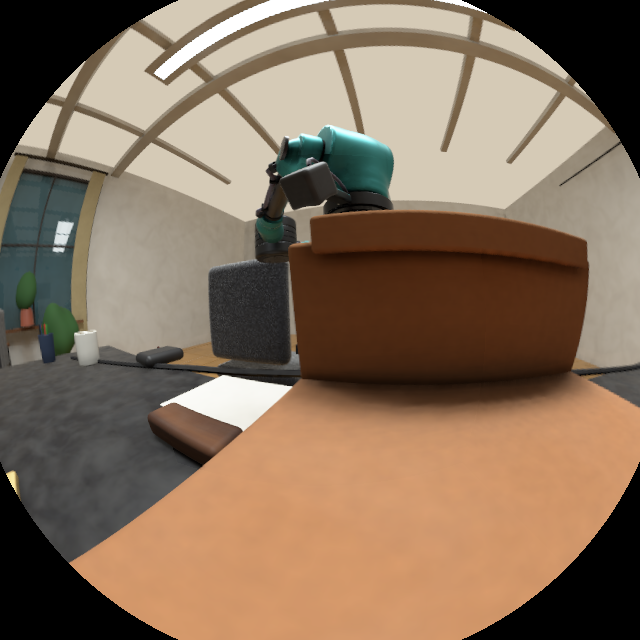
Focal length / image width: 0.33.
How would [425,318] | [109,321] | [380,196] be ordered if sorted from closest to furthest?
[425,318] < [380,196] < [109,321]

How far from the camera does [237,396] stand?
0.296 meters

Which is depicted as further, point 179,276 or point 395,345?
point 179,276

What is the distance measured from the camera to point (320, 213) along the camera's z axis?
198.25 inches

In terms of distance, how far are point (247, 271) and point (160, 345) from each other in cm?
360.0

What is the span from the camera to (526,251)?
0.048 metres

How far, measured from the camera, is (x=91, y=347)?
13.38 inches

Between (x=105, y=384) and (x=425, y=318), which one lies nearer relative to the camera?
(x=425, y=318)

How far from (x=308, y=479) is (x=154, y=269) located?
173.78 inches

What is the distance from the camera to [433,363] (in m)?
0.076

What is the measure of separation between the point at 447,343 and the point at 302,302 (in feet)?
0.201

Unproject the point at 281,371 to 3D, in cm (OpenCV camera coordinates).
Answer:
(-7.5, 10.0, 39.8)

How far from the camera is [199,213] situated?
3.940 metres

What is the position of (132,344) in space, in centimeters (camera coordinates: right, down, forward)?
(-323.2, 42.2, 260.5)

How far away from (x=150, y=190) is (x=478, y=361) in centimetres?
482.0

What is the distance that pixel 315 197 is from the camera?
0.104m

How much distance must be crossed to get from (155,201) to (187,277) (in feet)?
5.927

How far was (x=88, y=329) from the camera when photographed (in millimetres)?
1777

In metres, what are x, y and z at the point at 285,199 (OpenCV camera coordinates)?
(-0.044, -0.154, 0.237)

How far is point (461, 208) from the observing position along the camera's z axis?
3.968 meters

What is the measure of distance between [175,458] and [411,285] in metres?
0.241

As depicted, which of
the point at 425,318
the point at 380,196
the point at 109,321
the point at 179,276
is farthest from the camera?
the point at 179,276

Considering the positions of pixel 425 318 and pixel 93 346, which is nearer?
pixel 425 318
